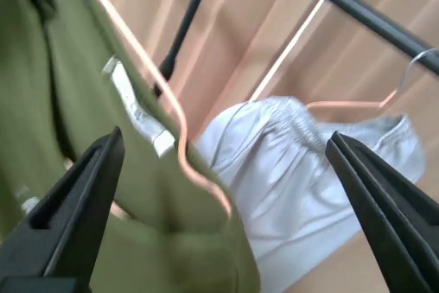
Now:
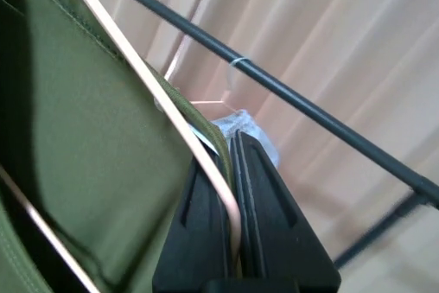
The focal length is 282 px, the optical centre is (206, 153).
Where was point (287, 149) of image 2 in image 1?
[429, 160]
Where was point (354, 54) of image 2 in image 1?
out of view
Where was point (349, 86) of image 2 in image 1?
out of view
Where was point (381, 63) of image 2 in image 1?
out of view
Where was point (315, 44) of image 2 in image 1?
out of view
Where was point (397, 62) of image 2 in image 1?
out of view
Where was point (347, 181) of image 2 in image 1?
out of view
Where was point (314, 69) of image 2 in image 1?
out of view
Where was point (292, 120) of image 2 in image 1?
out of view
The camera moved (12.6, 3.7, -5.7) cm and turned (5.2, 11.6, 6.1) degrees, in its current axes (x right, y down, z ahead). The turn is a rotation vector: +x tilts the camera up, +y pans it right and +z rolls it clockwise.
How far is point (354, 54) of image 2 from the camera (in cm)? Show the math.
In image 1: out of view, so can't triangulate
Estimated depth ≈ 53.1 cm
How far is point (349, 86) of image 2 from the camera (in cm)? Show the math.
In image 1: out of view, so can't triangulate
Estimated depth ≈ 56.0 cm
